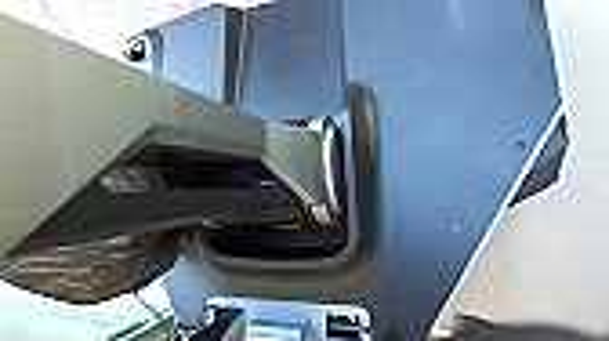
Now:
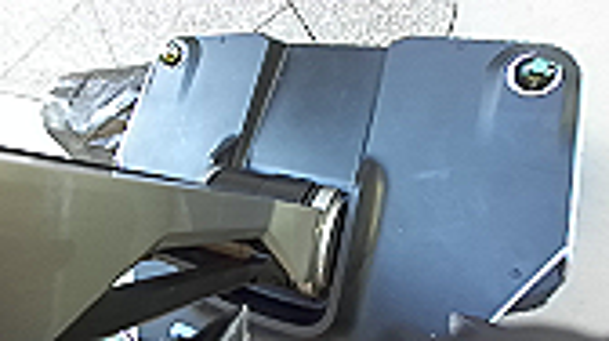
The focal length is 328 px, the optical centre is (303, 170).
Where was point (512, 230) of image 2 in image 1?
[505, 108]
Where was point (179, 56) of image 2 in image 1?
[142, 49]
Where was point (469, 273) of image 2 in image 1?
[475, 161]
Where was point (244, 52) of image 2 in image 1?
[204, 27]
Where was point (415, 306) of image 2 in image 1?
[431, 207]
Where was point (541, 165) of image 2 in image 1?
[517, 38]
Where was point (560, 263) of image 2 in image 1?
[560, 122]
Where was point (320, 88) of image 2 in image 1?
[288, 40]
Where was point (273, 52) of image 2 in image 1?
[232, 20]
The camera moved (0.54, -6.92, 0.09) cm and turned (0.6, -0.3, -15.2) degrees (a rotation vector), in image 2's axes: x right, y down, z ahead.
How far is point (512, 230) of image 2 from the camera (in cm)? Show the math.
Same point in image 1: (505, 108)
Lens distortion: small
With the camera's turn undone = (505, 108) rotated by (-0.6, 0.3, 15.2) degrees = (516, 167)
Parallax in y = 167 − 230 = -63 px
Pixels from centre = 167 − 170 = -3 px
Depth = (focal length × move down − pixels from centre × move ahead) / parallax = (328 × (-6.92) − (-3) × 0.09) / (-63) = (-2269.76 − (-0.27)) / (-63) = -2269.49 / (-63) = 36.0 cm
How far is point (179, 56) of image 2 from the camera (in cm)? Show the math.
Same point in image 1: (142, 49)
Lens distortion: small
With the camera's turn undone = (142, 49) rotated by (-0.6, 0.3, 15.2) degrees = (181, 16)
Parallax in y = 16 − 56 = -40 px
Pixels from centre = 16 − 170 = -154 px
Depth = (focal length × move down − pixels from centre × move ahead) / parallax = (328 × (-6.92) − (-154) × 0.09) / (-40) = (-2269.76 − (-13.86)) / (-40) = -2255.9 / (-40) = 56.4 cm
